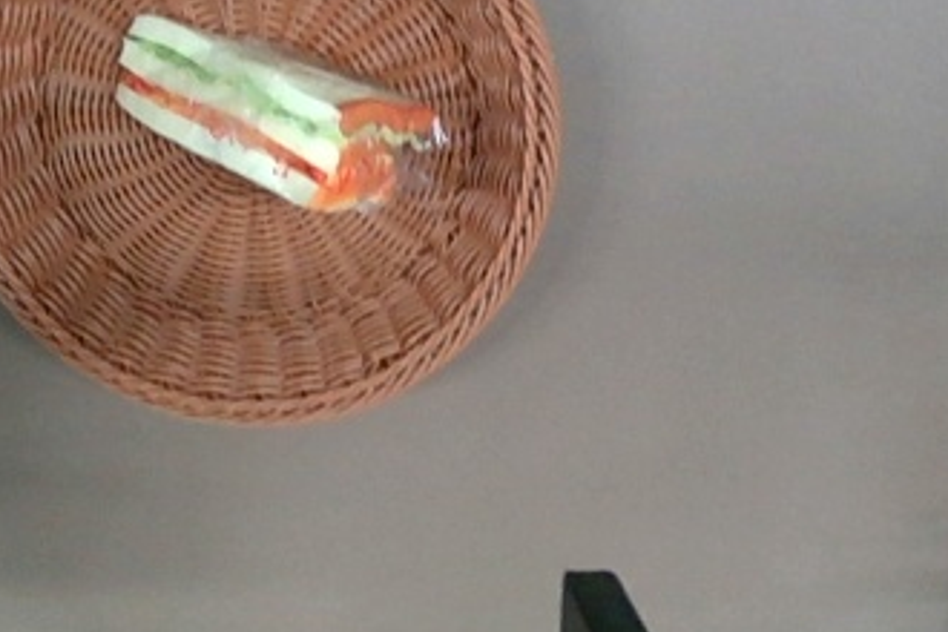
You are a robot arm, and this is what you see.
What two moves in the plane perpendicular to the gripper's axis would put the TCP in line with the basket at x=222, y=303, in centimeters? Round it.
8cm to the left, 6cm down

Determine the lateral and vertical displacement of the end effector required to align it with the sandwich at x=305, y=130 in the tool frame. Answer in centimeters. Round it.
2cm to the left, 4cm up

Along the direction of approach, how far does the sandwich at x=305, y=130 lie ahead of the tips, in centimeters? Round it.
30cm

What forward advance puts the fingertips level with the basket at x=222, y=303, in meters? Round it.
0.42m

